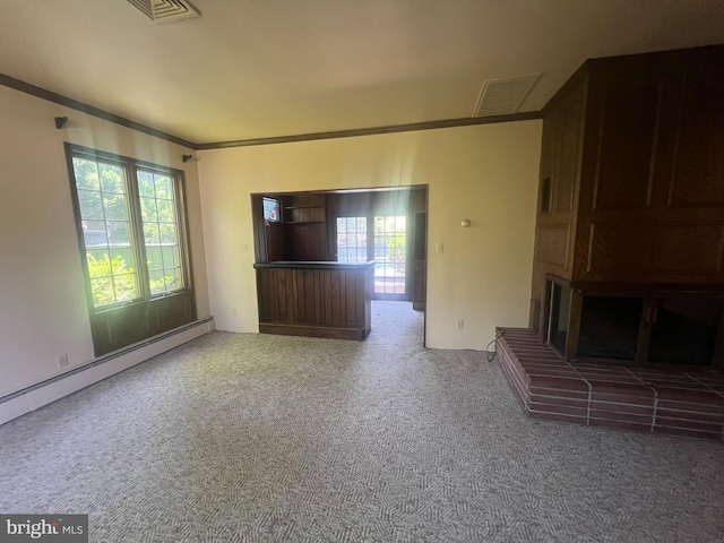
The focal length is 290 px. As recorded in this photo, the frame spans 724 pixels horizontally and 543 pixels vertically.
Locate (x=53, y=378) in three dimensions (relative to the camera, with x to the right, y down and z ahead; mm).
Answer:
(-2752, 954, 2600)

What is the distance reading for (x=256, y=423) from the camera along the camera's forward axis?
2.26 meters

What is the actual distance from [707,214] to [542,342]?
1539 millimetres

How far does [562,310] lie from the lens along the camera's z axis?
2.67 meters

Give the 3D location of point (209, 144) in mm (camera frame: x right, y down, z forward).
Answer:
(-2127, -1779, 4070)

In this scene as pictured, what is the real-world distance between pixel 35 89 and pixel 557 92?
451cm

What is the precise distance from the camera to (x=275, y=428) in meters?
2.21

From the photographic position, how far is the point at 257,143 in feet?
12.8

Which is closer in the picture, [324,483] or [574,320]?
[324,483]

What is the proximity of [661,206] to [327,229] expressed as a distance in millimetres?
5203

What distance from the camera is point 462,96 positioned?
2.73 metres

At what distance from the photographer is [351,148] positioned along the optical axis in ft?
11.9

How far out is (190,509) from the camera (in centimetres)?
156

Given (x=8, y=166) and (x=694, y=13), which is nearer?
(x=694, y=13)

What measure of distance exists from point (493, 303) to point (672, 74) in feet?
7.75

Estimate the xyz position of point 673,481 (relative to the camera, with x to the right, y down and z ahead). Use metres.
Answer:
(1.80, 1.22, 1.69)

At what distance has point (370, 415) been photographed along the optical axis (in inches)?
92.6

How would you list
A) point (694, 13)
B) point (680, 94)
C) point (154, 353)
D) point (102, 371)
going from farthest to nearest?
point (154, 353)
point (102, 371)
point (680, 94)
point (694, 13)

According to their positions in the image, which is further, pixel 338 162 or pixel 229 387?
pixel 338 162

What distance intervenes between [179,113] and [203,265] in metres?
2.08

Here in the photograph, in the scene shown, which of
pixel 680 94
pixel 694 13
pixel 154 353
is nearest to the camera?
pixel 694 13

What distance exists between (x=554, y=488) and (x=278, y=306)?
3643 millimetres

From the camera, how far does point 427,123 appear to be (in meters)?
3.34
